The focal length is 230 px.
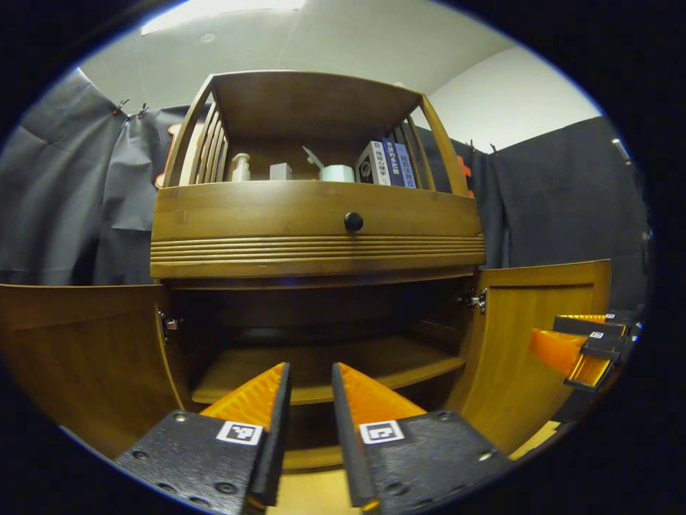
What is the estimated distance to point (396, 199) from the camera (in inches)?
11.03

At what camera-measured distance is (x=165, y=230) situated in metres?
0.20

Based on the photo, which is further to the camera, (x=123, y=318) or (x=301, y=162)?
(x=301, y=162)

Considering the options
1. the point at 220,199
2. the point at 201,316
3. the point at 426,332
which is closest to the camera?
the point at 220,199

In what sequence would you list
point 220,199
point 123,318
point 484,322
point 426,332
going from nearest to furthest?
point 123,318 < point 220,199 < point 484,322 < point 426,332

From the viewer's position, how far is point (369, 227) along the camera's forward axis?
0.27m

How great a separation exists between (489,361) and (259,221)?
1.228 feet

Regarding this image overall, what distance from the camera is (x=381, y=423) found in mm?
63

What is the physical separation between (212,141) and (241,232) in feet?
1.44

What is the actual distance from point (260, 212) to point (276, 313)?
392 millimetres

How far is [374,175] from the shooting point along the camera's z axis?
55.1 centimetres

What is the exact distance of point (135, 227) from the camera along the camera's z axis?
40.6 centimetres

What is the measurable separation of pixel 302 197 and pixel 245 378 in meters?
0.34

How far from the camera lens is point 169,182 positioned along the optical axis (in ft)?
0.79

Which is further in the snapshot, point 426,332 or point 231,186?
point 426,332

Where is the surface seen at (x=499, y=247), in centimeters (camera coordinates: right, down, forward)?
(62.7, -4.9, 75.9)

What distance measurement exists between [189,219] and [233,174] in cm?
30.2

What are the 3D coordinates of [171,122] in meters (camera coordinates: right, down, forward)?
(-0.587, -0.567, 0.508)

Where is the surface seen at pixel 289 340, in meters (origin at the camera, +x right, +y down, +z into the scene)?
(-0.133, 0.242, 0.535)

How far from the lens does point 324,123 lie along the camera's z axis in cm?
56.0

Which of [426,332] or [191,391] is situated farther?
[426,332]

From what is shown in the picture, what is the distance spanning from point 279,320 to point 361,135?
2.164 ft

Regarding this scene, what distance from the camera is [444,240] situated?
0.30m
